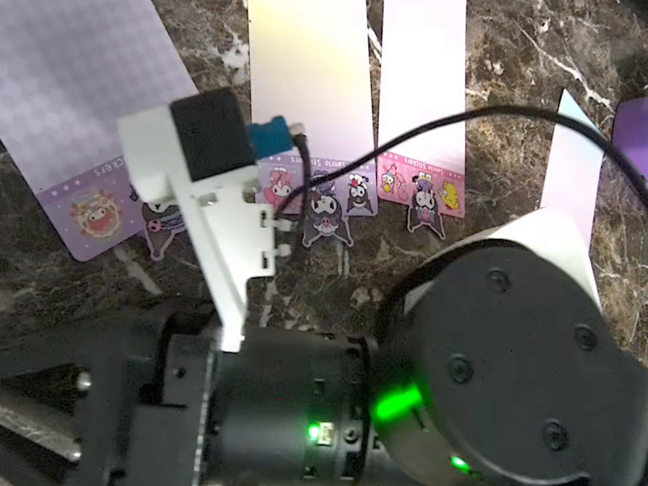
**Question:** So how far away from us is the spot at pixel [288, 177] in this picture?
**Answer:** It's about 30.5 cm away.

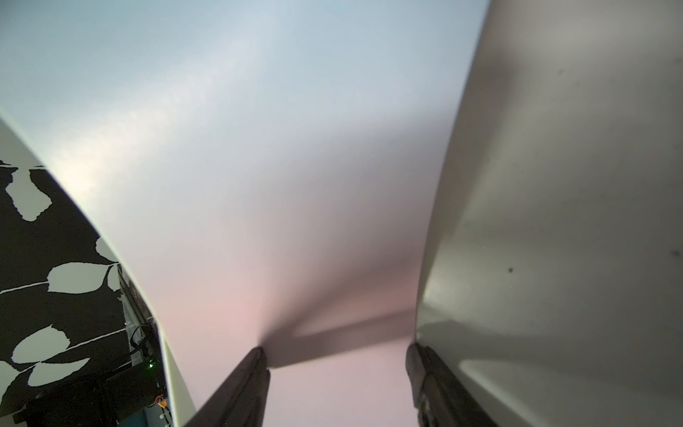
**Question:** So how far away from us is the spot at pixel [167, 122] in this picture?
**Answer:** It's about 5.8 cm away.

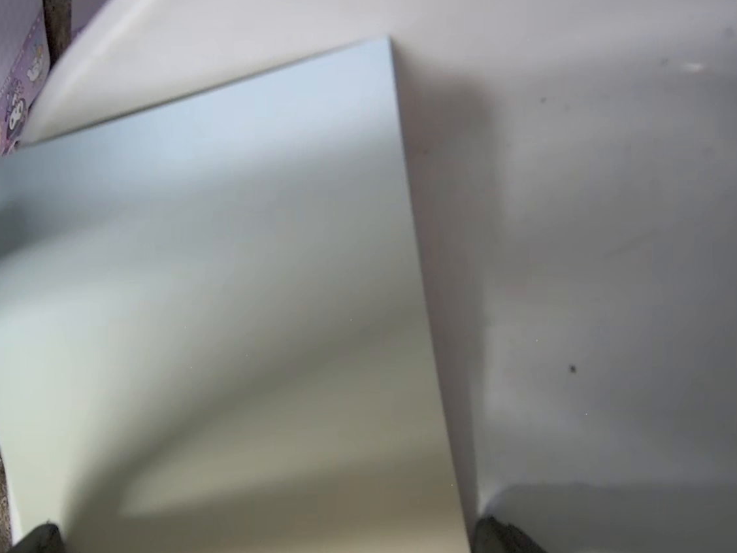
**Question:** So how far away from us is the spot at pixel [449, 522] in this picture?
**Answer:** It's about 9.9 cm away.

